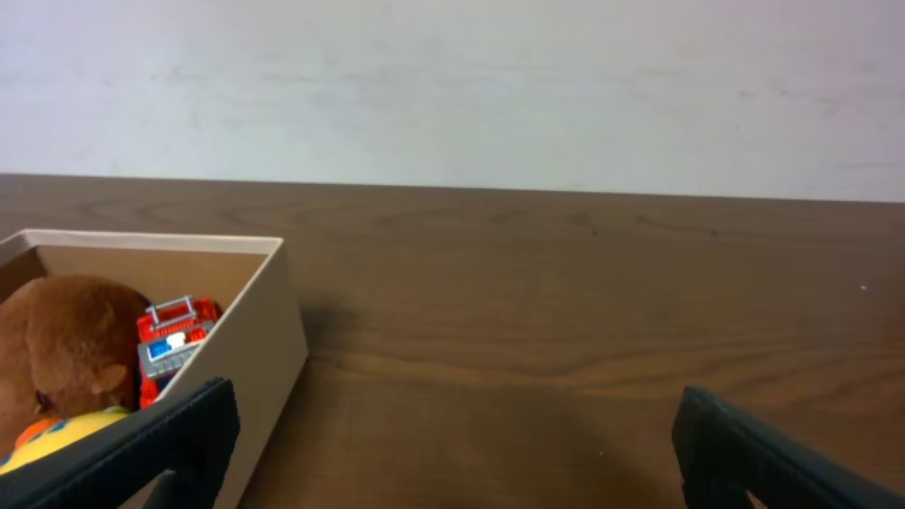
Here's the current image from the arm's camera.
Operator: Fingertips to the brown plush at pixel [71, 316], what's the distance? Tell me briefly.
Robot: Looks like 27.1 cm.
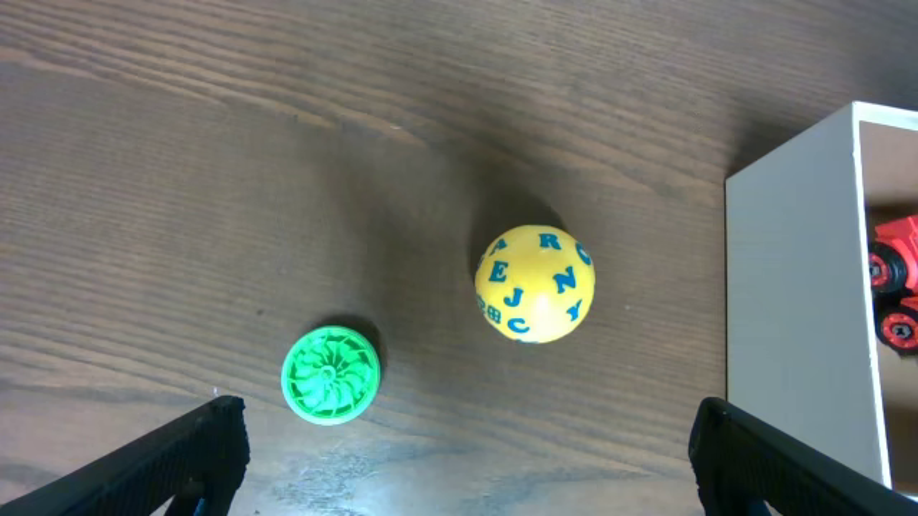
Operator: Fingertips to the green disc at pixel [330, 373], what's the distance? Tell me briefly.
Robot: Looks like 17.0 cm.
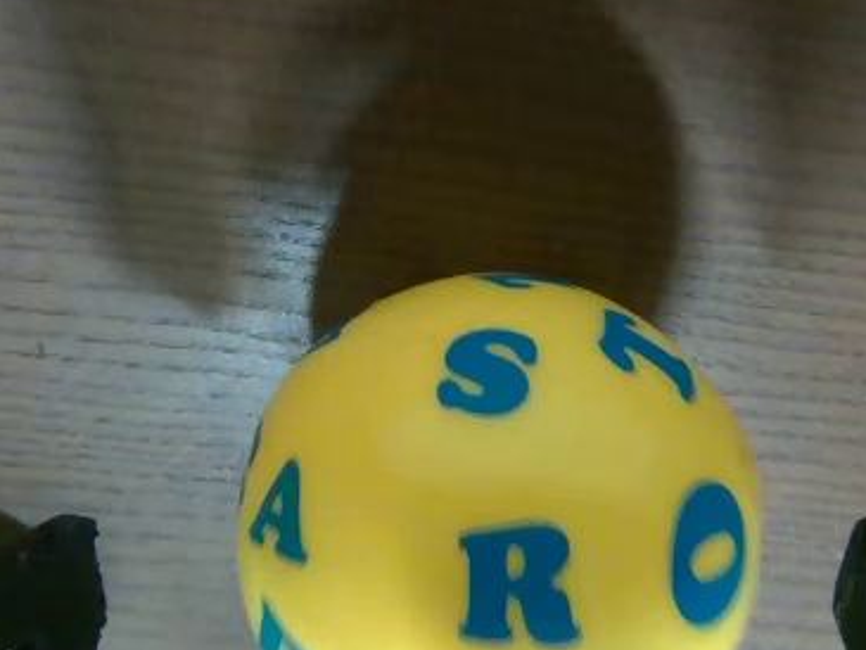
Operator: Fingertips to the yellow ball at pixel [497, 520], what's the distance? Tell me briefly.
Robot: Looks like 2.6 cm.
